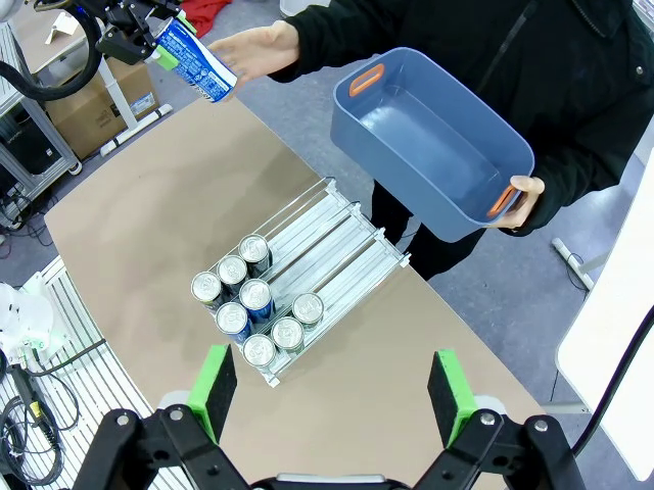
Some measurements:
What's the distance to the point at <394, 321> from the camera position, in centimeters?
approximately 72.6 centimeters

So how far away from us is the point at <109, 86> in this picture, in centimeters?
approximately 139.4 centimeters

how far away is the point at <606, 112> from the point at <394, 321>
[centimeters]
approximately 57.0 centimeters

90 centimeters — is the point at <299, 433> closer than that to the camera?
yes

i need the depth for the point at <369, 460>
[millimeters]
approximately 628 millimeters

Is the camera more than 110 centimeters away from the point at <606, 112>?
no

